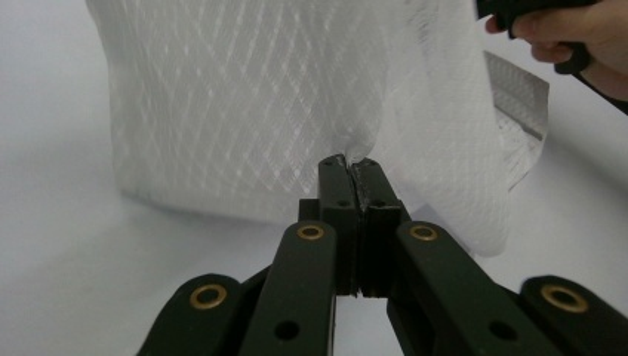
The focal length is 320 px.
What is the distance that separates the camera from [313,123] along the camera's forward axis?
0.15m

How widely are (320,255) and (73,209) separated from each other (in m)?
0.12

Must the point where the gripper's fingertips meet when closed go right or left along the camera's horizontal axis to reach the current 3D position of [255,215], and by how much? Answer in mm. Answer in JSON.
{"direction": "left", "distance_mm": 39}

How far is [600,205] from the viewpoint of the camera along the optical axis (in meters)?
0.28

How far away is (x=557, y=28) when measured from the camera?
0.24 metres

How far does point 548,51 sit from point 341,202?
0.921 ft

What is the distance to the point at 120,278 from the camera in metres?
0.13

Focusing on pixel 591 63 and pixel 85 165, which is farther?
pixel 591 63

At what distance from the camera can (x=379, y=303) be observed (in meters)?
0.16

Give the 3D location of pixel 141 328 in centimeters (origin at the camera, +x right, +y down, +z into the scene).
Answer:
(-6.6, 5.8, 12.2)

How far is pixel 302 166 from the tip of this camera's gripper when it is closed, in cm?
4.7

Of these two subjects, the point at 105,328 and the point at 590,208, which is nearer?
the point at 105,328

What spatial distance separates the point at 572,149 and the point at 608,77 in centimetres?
7.1

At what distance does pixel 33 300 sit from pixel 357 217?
122 mm

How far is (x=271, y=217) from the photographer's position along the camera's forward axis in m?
0.16

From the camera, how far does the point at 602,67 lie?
26.3cm

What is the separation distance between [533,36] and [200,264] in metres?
0.28

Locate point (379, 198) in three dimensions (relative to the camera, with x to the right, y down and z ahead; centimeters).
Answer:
(1.8, 0.5, 9.0)

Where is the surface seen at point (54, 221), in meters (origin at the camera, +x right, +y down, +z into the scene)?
(-0.108, 0.018, 0.132)

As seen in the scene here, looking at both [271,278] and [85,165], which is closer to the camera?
[271,278]

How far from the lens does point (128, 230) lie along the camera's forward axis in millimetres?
139

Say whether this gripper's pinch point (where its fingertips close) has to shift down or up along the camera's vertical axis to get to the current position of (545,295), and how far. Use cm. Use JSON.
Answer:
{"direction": "down", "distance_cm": 2.0}

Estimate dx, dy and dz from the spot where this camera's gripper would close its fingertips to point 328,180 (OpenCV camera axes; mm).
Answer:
(-5, -1, -9)

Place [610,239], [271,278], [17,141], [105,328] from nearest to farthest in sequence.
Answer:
[271,278], [105,328], [17,141], [610,239]

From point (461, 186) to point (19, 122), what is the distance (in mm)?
221

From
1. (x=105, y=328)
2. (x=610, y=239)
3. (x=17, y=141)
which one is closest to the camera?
(x=105, y=328)

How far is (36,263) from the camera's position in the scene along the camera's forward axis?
0.12 metres
